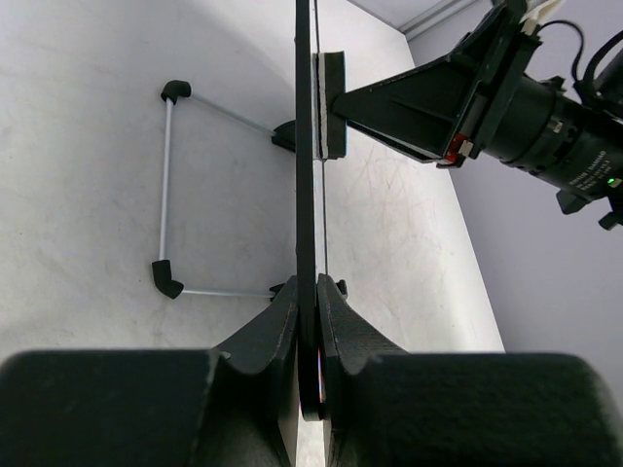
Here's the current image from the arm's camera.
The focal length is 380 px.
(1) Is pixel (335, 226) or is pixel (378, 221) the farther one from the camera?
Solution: Pixel (378, 221).
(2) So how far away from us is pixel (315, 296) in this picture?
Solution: Approx. 4.3 inches.
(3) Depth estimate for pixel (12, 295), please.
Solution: Approx. 7.0 inches.
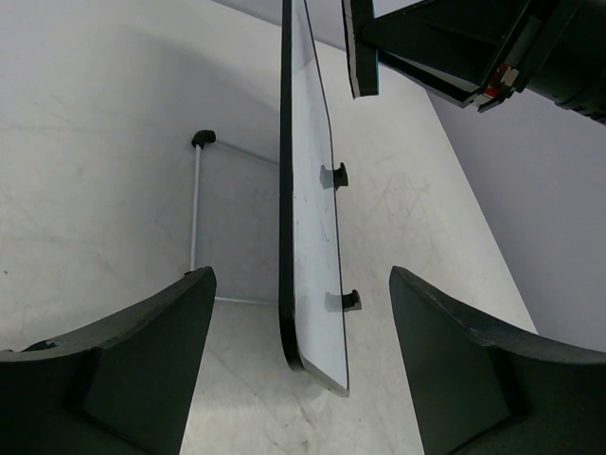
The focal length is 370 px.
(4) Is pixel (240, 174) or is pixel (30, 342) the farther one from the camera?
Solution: Pixel (240, 174).
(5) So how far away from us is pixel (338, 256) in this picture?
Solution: Approx. 15.1 inches.
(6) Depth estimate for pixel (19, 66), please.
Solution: Approx. 10.0 inches.
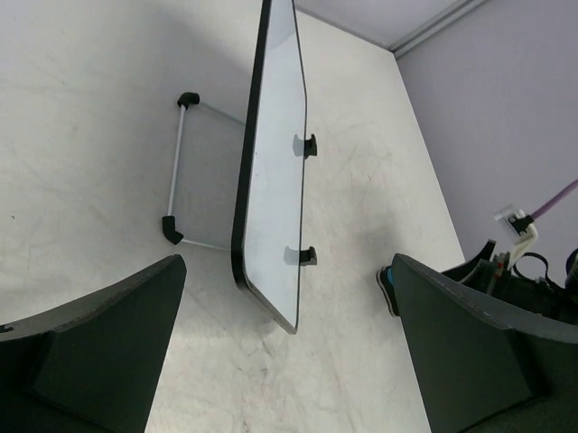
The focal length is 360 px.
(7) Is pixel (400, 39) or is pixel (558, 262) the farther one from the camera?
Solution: Pixel (400, 39).
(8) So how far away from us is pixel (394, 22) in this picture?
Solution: Approx. 28.9 inches.
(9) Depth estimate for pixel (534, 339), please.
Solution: Approx. 2.5 inches.
